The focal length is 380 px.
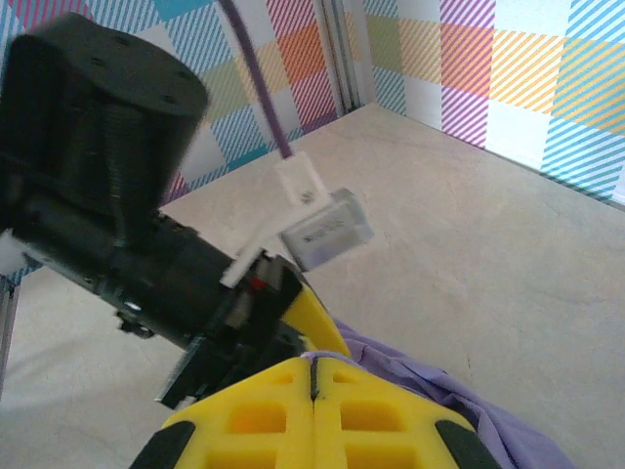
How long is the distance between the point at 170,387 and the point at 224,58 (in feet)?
2.025

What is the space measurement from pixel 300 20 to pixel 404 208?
1.387 ft

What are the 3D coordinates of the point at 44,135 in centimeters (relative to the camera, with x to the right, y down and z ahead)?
(-10.4, -3.9, 14.9)

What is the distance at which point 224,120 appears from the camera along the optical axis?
2.335ft

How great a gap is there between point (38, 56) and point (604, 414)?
400mm

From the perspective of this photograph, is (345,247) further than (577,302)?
No

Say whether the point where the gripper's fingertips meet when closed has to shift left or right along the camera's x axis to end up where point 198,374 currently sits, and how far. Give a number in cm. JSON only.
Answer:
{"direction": "left", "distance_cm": 5.1}

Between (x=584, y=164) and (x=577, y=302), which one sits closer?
(x=577, y=302)

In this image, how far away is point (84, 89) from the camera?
133mm

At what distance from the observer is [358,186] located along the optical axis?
56.9 centimetres

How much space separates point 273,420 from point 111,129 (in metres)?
0.118

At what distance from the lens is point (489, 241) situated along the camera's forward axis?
0.430 meters

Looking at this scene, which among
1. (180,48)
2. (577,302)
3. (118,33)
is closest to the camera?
(118,33)

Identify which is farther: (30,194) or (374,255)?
(374,255)

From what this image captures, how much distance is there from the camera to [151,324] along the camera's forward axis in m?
0.192

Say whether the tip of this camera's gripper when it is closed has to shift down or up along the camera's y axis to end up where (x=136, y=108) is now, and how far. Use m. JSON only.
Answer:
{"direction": "up", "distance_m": 0.080}

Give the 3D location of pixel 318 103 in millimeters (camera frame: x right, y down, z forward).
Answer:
(23, -275, 792)

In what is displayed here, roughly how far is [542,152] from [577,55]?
122 millimetres

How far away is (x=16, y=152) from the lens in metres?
0.154

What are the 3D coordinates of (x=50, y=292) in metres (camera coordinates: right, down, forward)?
(-0.387, 0.085, 0.571)

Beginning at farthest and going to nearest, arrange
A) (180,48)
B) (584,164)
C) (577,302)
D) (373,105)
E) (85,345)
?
(373,105) → (180,48) → (85,345) → (584,164) → (577,302)

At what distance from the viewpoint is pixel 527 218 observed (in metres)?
0.441

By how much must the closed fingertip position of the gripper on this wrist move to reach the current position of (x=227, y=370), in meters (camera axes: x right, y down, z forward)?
(-0.038, 0.026, 0.081)

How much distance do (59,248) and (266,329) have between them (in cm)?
10.4

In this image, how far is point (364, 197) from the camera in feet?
1.790

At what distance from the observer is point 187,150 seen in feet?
0.543

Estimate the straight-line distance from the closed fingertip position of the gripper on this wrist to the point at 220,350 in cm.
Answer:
9.2
